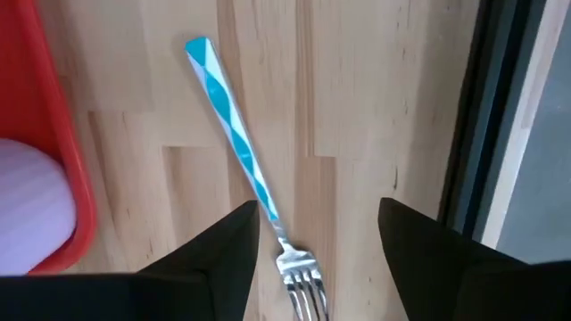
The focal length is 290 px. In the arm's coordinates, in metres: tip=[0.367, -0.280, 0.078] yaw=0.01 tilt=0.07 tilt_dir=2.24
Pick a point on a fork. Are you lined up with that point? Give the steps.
Fork: at (248, 169)
Where the gripper would land: (310, 153)
Error right in the picture ≈ -0.039 m
Error up in the picture ≈ -0.009 m
Picture right, in the arm's axes = (cos(yaw), sin(yaw)) = (cos(0.01), sin(0.01)) = (1.000, 0.010)
Picture up, in the arm's axes = (-sin(yaw), cos(yaw)) = (-0.010, 1.000)
Move = error right × picture right + error up × picture up = -0.039 × (1.000, 0.010) + (-0.009) × (-0.010, 1.000) = (-0.039, -0.009) m
Target = tip + move = (0.367, -0.280) + (-0.039, -0.009) = (0.328, -0.289) m
Length of the move = √((-0.039)² + (-0.009)²) = 0.040 m
Lined up (within 0.02 m)? 0.040 ≥ 0.02, so no
